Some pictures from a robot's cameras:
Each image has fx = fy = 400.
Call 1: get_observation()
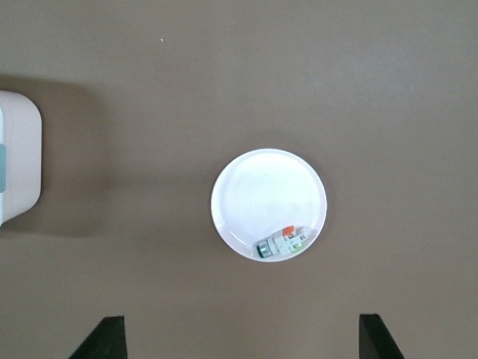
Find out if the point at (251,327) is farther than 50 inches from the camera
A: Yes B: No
B: No

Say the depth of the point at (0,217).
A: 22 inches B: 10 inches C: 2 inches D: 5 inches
A: 22 inches

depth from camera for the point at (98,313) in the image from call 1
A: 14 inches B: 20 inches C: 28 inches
C: 28 inches

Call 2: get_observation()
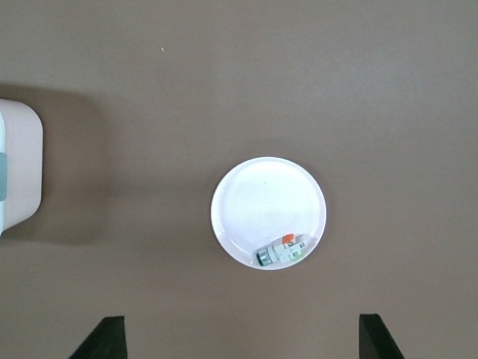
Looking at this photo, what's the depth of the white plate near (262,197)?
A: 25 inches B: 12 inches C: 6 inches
A: 25 inches

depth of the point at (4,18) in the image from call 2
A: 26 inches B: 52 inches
A: 26 inches

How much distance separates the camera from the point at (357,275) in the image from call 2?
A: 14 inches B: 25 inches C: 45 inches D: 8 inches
B: 25 inches

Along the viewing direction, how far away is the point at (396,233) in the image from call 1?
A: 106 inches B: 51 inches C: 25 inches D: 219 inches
C: 25 inches

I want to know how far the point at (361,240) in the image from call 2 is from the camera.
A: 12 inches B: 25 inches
B: 25 inches

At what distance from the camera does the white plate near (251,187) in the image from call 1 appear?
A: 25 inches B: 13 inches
A: 25 inches

